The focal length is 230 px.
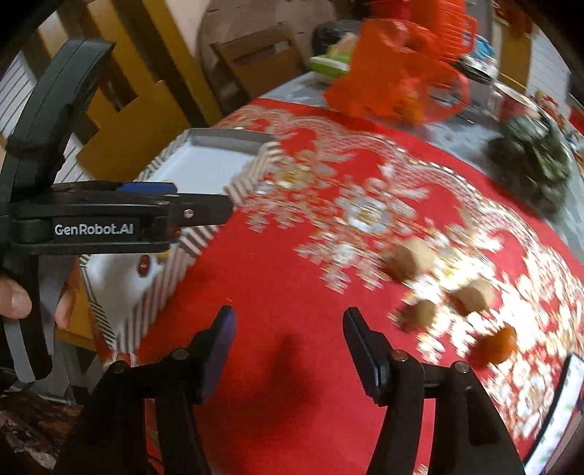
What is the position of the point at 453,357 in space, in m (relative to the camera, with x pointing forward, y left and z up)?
(0.134, -0.138, -0.089)

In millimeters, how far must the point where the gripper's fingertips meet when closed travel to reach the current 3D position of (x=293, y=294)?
68

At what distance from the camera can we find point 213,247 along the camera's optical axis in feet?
0.800

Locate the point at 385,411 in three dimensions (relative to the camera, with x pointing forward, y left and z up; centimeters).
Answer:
(13.1, -7.6, -12.5)

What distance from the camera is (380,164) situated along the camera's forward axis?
24.8cm

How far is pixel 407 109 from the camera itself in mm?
260

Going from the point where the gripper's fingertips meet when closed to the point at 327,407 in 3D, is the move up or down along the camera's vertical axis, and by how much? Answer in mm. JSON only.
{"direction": "down", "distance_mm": 86}

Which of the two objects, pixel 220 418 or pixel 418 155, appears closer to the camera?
pixel 220 418

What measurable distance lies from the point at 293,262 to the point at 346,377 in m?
0.114

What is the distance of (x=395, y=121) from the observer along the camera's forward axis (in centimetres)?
28.8

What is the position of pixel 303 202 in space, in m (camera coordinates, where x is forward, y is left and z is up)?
(0.244, -0.017, 0.055)

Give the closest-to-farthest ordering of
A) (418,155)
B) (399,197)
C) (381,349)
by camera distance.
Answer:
1. (381,349)
2. (399,197)
3. (418,155)

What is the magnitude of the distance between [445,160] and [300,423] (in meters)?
0.342

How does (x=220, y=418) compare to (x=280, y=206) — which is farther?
(x=280, y=206)

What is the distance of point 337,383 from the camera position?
5.99 inches

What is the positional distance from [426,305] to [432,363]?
5.3 cm

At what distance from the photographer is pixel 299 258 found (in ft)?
0.699

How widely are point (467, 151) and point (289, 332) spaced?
361 millimetres

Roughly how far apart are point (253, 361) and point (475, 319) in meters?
0.203

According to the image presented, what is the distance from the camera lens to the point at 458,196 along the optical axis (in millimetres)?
201

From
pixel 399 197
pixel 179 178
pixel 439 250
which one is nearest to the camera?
pixel 439 250

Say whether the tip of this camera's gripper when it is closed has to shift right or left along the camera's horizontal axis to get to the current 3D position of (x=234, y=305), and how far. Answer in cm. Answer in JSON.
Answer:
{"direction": "left", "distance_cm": 5.2}

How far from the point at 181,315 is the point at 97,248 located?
16.9cm

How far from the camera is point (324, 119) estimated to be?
1.052 ft

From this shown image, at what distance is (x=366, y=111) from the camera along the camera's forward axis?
295 mm

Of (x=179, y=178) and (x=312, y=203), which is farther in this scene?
(x=179, y=178)

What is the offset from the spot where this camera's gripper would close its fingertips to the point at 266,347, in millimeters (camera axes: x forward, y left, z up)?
(50, 20, -45)
